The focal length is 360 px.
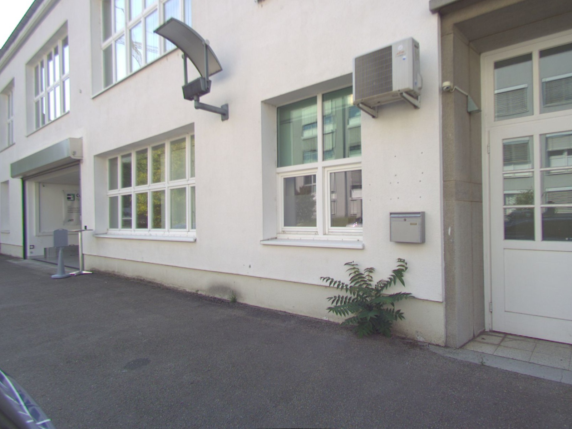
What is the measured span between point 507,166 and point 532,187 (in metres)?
0.34

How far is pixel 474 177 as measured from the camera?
3937mm

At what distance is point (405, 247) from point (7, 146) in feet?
66.9

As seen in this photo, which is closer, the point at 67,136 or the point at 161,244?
the point at 161,244

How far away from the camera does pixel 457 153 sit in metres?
3.61

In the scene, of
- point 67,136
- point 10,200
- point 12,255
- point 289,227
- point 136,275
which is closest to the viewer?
point 289,227

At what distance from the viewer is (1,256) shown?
16555 millimetres

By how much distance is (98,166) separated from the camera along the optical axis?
9877 mm

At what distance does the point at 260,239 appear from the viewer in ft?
17.8

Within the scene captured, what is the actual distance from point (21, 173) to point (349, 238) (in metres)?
13.8

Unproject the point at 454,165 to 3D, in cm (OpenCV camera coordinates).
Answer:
(174, -49, 362)

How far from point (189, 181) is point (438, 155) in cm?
504

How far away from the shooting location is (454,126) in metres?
3.61

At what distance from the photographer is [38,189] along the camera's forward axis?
15005 millimetres

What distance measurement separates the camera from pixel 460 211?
11.9 feet

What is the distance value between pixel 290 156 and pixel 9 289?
6.64 meters

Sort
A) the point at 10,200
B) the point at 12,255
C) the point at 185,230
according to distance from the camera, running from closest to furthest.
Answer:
the point at 185,230, the point at 12,255, the point at 10,200

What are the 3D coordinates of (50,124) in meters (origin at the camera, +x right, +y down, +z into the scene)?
(-7.82, -2.91, 12.12)

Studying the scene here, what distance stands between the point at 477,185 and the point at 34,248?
1664 centimetres

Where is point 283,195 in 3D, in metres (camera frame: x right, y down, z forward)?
(-0.04, -0.29, 5.64)

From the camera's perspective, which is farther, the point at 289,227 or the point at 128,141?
the point at 128,141

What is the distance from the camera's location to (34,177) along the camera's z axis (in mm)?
13678

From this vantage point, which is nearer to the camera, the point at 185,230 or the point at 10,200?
the point at 185,230
